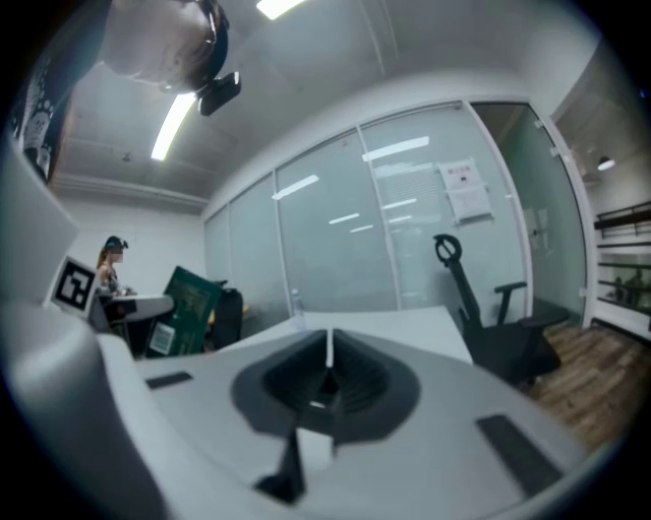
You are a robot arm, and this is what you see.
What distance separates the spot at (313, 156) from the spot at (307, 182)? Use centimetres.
30.0 cm
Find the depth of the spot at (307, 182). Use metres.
1.491 m
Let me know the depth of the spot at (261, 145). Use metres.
1.881 m
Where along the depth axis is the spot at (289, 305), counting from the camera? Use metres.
1.589 m
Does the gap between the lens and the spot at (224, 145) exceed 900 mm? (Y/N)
Y
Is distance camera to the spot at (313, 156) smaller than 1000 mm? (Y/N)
N
